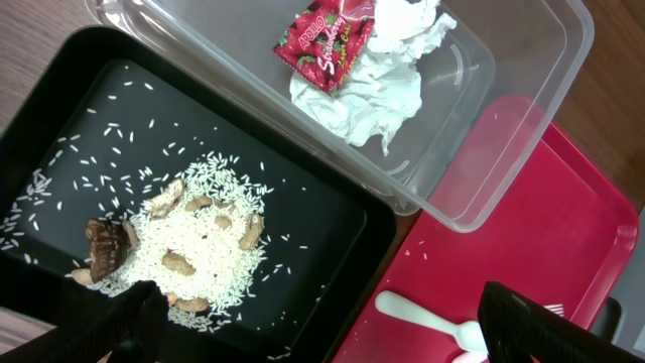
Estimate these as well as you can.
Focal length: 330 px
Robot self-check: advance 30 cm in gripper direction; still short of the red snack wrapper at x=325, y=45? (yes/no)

No

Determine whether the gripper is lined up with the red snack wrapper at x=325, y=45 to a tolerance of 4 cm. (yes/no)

No

